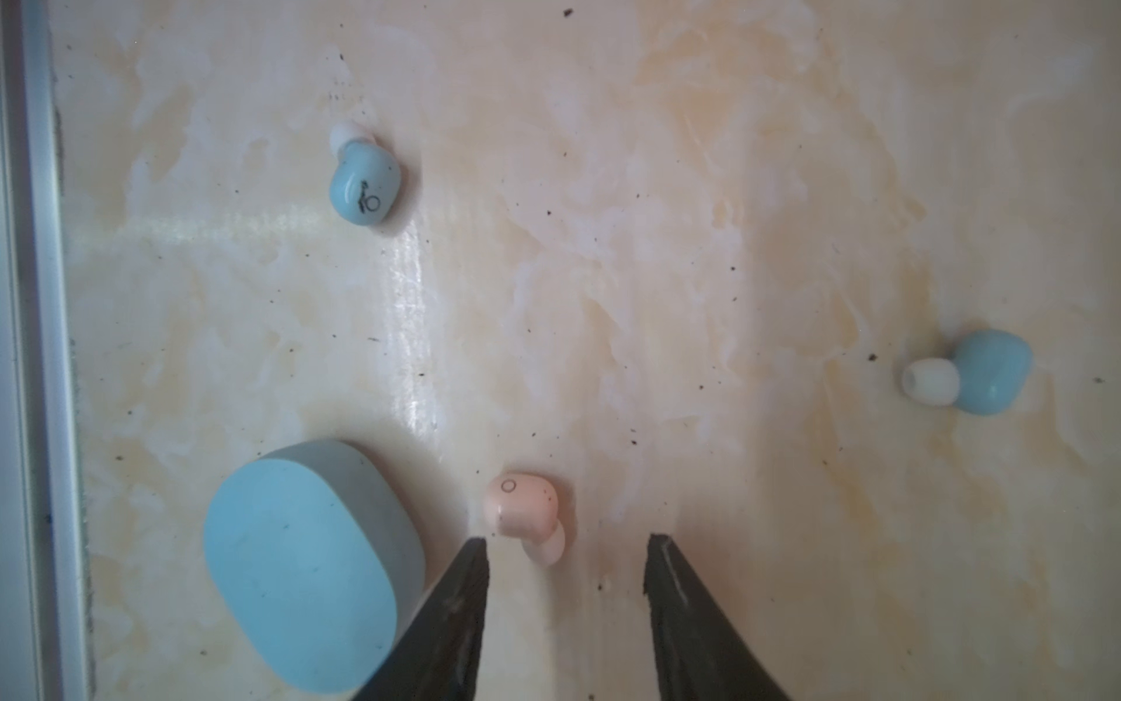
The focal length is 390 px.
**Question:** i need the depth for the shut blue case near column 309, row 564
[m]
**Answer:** 0.096

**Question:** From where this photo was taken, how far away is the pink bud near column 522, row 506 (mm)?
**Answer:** 112

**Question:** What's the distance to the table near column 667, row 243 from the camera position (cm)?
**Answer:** 11.6

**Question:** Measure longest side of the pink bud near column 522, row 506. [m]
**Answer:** 0.027

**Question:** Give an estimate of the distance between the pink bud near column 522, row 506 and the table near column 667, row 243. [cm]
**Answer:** 8.3

